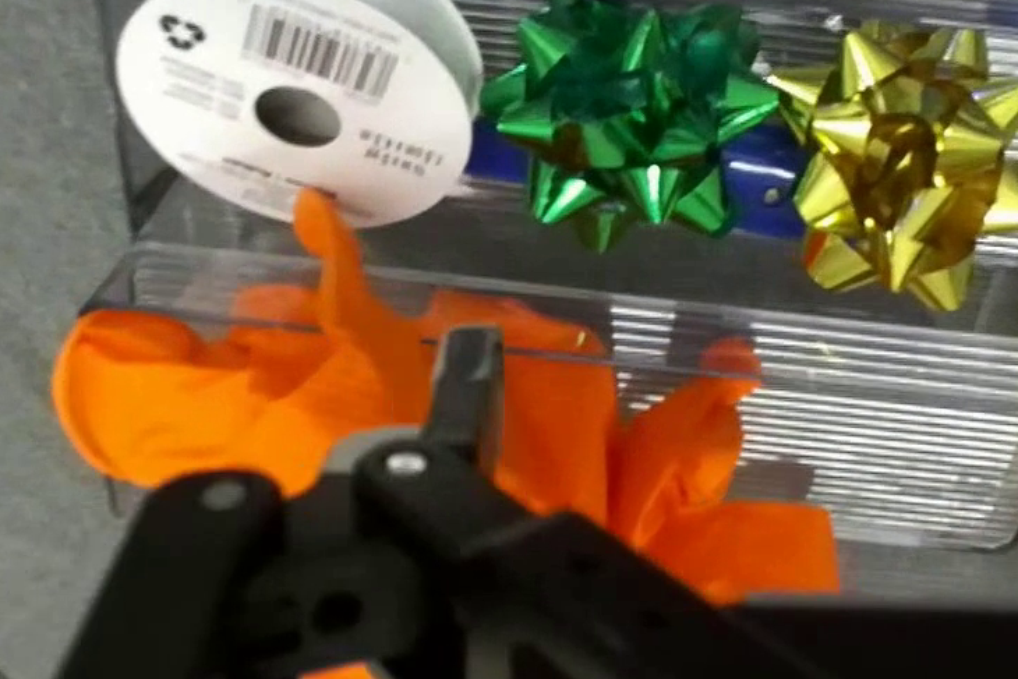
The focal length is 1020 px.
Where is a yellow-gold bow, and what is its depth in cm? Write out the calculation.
Location: (925, 131)
Opposite edges: (897, 25), (952, 309)
Size in the image = √((952 - 897)² + (309 - 25)²) = 289 px
Real size ≈ 6.9 cm
Distance from the camera = focal length · real size / size in the image = 1020 · 6.9 / 289 = 24.4 cm
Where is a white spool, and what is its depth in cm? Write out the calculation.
Location: (299, 62)
Opposite edges: (137, 13), (471, 134)
Size in the image = √((471 - 137)² + (134 - 13)²) = 355 px
Real size ≈ 7.4 cm
Distance from the camera = focal length · real size / size in the image = 1020 · 7.4 / 355 = 21.3 cm
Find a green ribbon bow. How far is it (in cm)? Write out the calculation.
Location: (633, 92)
Opposite edges: (613, 242), (639, 6)
Size in the image = √((639 - 613)² + (242 - 6)²) = 237 px
Real size ≈ 5.5 cm
Distance from the camera = focal length · real size / size in the image = 1020 · 5.5 / 237 = 23.7 cm
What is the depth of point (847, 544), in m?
0.296
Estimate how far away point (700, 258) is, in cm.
27.1
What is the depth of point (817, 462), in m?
0.282
